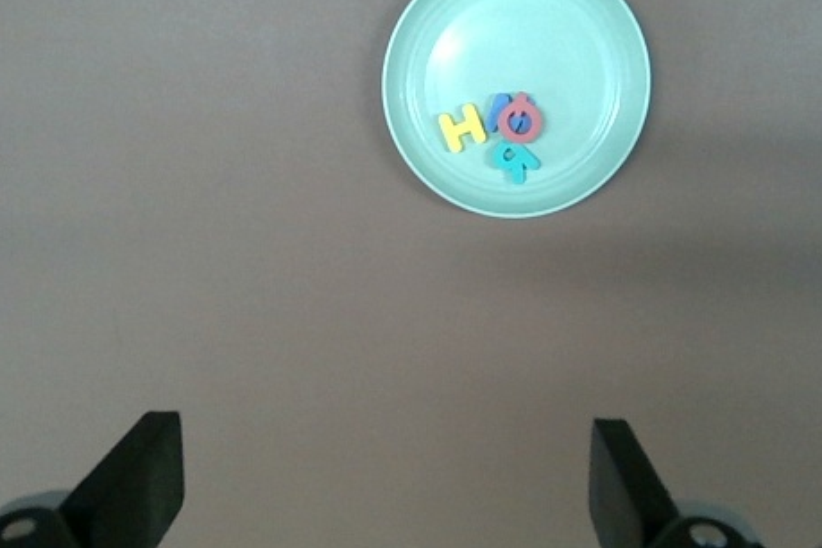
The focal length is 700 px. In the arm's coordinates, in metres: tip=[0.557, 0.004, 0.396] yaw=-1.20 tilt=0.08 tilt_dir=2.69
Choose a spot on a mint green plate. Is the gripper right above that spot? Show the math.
Mint green plate: pixel (511, 20)
Going straight down, the gripper lands at: (449, 199)
Offset right in the image ~ 0.049 m
Offset up in the image ~ 0.135 m
Image right, in the arm's axes = (cos(yaw), sin(yaw)) = (cos(-1.20), sin(-1.20)) = (0.362, -0.932)
Image up, in the arm's axes = (-sin(yaw), cos(yaw)) = (0.932, 0.362)
Move = offset right * image right + offset up * image up = 0.049 * (0.362, -0.932) + 0.135 * (0.932, 0.362) = (0.144, 0.003) m
Target = tip + move = (0.557, 0.004) + (0.144, 0.003) = (0.701, 0.007) m
Length of the move = sqrt(0.144**2 + 0.003**2) = 0.144 m
Lined up (within 0.02 m)? 0.144 >= 0.02, so no
